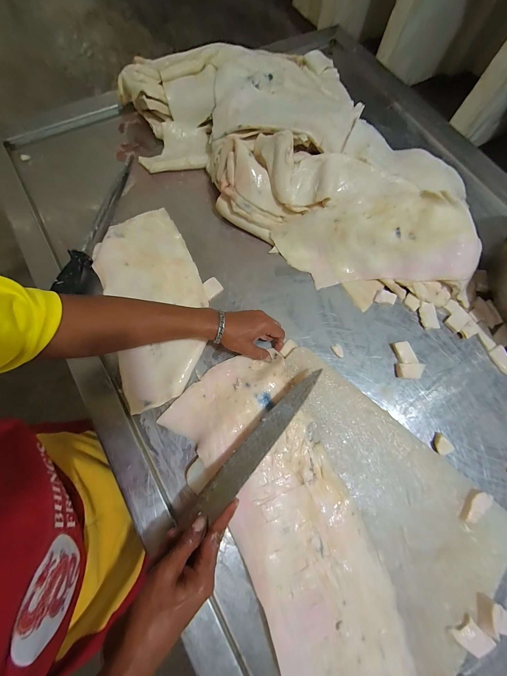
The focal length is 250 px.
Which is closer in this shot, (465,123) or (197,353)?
(197,353)

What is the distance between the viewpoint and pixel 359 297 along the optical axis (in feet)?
1.675

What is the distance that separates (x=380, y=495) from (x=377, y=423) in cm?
10.5

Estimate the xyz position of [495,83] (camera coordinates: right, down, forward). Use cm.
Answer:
(110.0, -115.7, 112.7)

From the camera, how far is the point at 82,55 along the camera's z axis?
5.376ft

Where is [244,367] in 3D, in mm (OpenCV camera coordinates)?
(-16, 54, 453)

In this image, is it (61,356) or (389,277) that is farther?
(389,277)

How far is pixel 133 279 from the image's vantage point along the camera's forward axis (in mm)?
482

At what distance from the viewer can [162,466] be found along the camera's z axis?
1.341 feet

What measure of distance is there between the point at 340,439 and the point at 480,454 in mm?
241

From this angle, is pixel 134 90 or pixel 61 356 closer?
pixel 61 356

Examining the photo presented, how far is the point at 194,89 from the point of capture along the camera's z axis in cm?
56.0

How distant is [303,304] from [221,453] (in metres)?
0.312

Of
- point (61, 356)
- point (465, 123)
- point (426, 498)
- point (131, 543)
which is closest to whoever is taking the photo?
point (61, 356)

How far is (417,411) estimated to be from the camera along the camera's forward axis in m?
0.441

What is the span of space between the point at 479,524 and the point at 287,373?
35.9 cm

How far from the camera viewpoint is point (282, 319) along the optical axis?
498mm

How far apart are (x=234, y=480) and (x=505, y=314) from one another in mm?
577

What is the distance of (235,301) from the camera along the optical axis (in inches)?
19.72

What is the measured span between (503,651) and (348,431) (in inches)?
13.61

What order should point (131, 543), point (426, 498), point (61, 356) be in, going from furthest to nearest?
point (131, 543)
point (426, 498)
point (61, 356)

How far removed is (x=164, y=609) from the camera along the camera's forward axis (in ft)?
0.819

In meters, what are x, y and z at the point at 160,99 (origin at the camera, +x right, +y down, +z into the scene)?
(-0.202, -0.523, 0.554)
